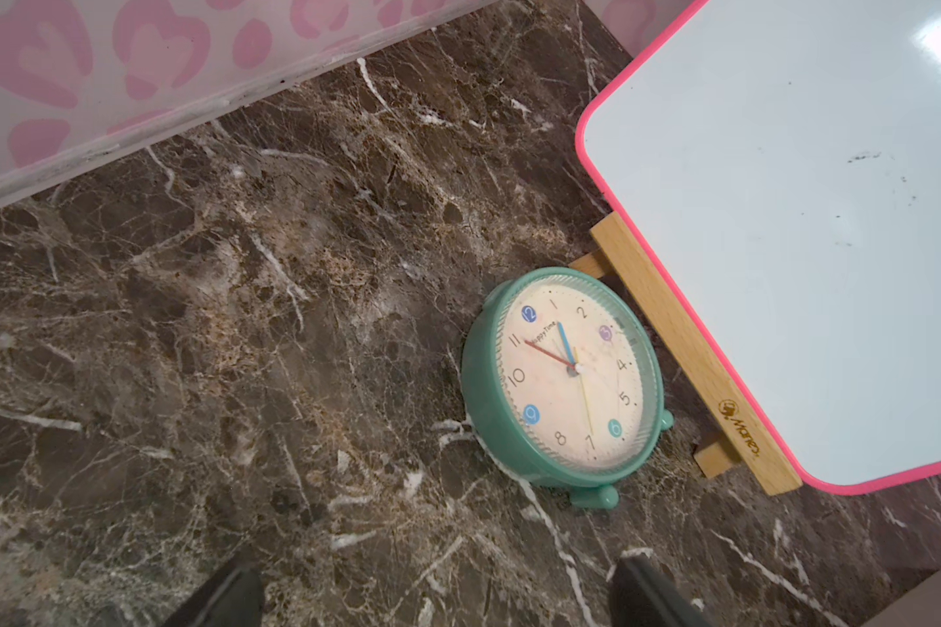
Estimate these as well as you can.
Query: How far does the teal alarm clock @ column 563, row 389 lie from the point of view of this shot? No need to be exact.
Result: 0.26 m
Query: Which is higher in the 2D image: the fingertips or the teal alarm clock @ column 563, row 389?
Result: The teal alarm clock @ column 563, row 389
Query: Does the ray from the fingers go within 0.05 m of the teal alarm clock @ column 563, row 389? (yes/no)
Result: No
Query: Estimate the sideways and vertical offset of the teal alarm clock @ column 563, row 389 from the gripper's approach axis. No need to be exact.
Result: Right by 0.07 m; down by 0.06 m
